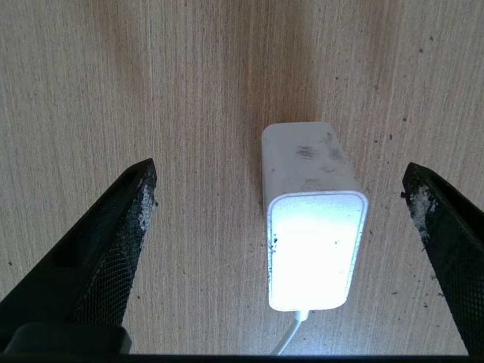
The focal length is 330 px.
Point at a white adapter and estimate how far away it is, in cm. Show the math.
Location: (316, 204)
Endpoints: (267, 218), (366, 213)
Apparent span = √((366 - 267)² + (218 - 213)²) = 99 px
Actual span ≈ 2.8 cm
Distance = focal length × actual span / apparent span = 330 × 2.8 / 99 = 9.3 cm
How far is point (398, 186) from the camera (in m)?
0.157
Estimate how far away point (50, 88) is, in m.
0.144
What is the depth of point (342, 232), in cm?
9.5
